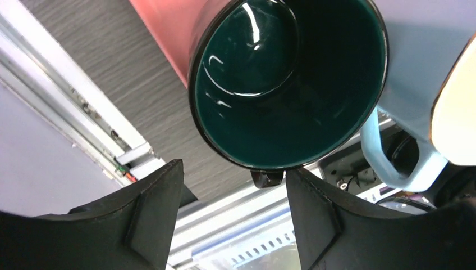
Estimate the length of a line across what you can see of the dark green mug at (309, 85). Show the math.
Physical size: about 8.6 cm
Endpoints: (188, 85), (383, 85)
Size in the image = 383 - 188 = 195 px
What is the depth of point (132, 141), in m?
0.220
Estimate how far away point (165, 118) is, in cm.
19.6
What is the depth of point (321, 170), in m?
0.256
